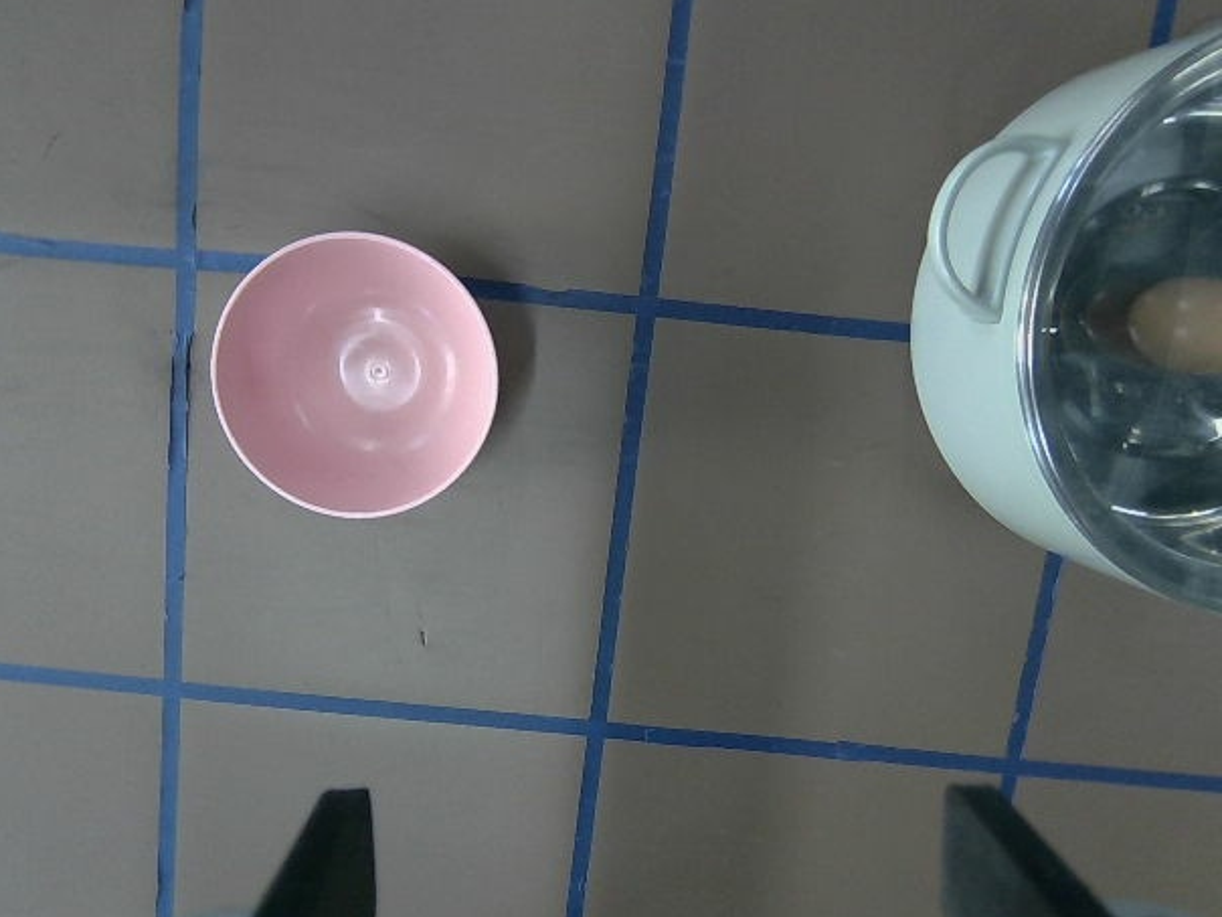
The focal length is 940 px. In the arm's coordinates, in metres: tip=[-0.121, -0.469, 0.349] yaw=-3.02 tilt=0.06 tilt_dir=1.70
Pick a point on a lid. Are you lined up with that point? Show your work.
Lid: pixel (1121, 332)
Where the gripper would land: (602, 471)
Error right in the picture ≈ 0.245 m
Error up in the picture ≈ 0.072 m
Picture right, in the arm's axes = (cos(yaw), sin(yaw)) = (cos(-3.02), sin(-3.02)) = (-0.993, -0.121)
Picture up, in the arm's axes = (-sin(yaw), cos(yaw)) = (0.121, -0.993)
Move = error right × picture right + error up × picture up = 0.245 × (-0.993, -0.121) + 0.072 × (0.121, -0.993) = (-0.235, -0.101) m
New position = tip + move = (-0.121, -0.469) + (-0.235, -0.101) = (-0.356, -0.570) m
Length of the move = √((-0.235)² + (-0.101)²) = 0.256 m
Lined up (within 0.02 m)? 0.256 ≥ 0.02, so no
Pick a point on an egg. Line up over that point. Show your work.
Egg: pixel (1174, 316)
Where the gripper would land: (602, 471)
Error right in the picture ≈ 0.260 m
Error up in the picture ≈ 0.080 m
Picture right, in the arm's axes = (cos(yaw), sin(yaw)) = (cos(-3.02), sin(-3.02)) = (-0.993, -0.121)
Picture up, in the arm's axes = (-sin(yaw), cos(yaw)) = (0.121, -0.993)
Move = error right × picture right + error up × picture up = 0.260 × (-0.993, -0.121) + 0.080 × (0.121, -0.993) = (-0.249, -0.111) m
New position = tip + move = (-0.121, -0.469) + (-0.249, -0.111) = (-0.370, -0.580) m
Length of the move = √((-0.249)² + (-0.111)²) = 0.273 m
Lined up already (within 0.02 m)? 0.273 ≥ 0.02, so no
